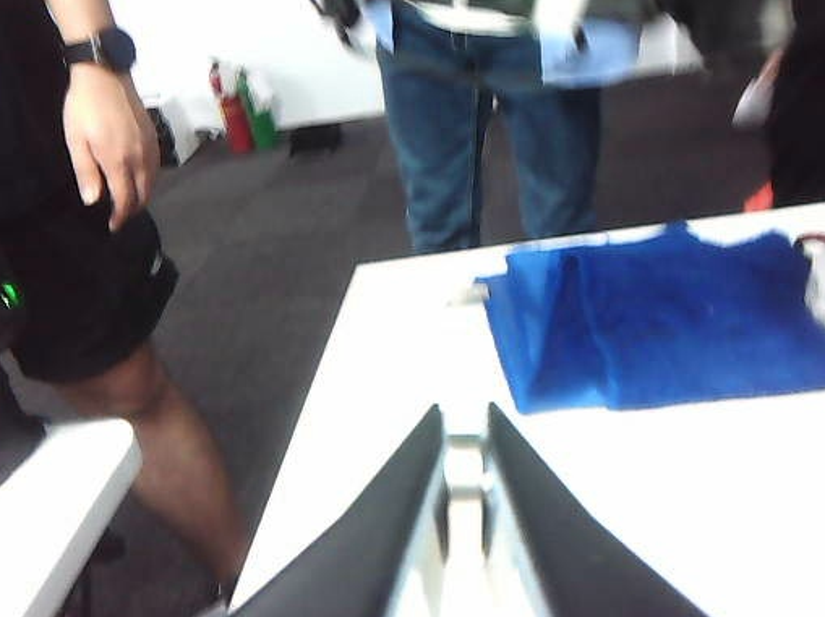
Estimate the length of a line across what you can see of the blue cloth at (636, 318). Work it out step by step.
Physical span ≈ 19.7 cm
Endpoints: (493, 332), (804, 303)
Span in the image = √((804 - 493)² + (332 - 303)²) = 312 px
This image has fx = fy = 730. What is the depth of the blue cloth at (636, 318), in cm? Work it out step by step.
Depth = focal length × physical span / span in the image = 730 × 19.7 / 312 = 46.1 cm
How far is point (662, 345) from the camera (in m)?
0.442
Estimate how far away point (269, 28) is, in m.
3.065
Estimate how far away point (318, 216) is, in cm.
223.4
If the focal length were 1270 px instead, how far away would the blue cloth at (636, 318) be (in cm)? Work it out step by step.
Depth = focal length × physical span / span in the image = 1270 × 19.7 / 312 = 80.2 cm
